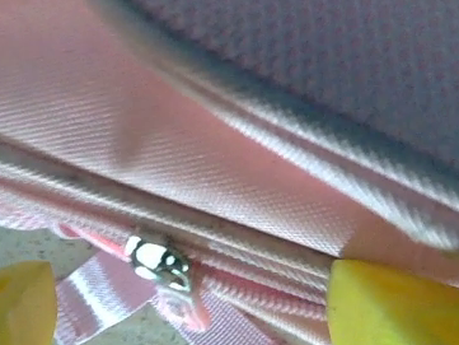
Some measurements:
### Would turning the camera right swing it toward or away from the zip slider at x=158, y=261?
away from

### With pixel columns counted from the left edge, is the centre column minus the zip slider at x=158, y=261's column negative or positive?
positive

